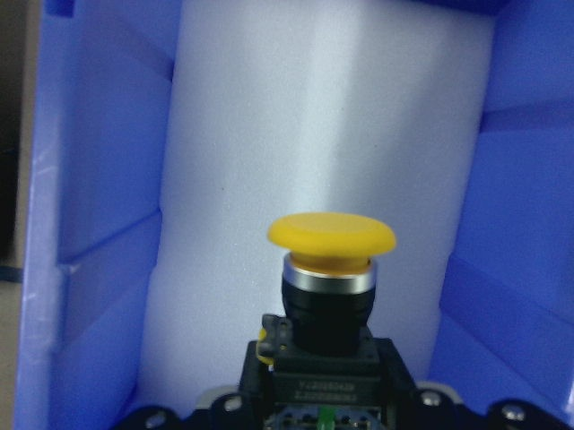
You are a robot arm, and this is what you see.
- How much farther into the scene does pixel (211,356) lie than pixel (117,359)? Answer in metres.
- Roughly 0.047 m.
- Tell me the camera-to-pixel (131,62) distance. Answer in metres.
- Roughly 0.167 m.
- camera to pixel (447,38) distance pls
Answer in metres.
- Roughly 0.233 m.
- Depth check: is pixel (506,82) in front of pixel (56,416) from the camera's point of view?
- Nope.
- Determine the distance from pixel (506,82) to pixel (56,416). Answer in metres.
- Roughly 0.252 m.
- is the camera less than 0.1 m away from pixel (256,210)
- Nope.
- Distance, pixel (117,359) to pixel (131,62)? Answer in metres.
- Roughly 0.141 m.
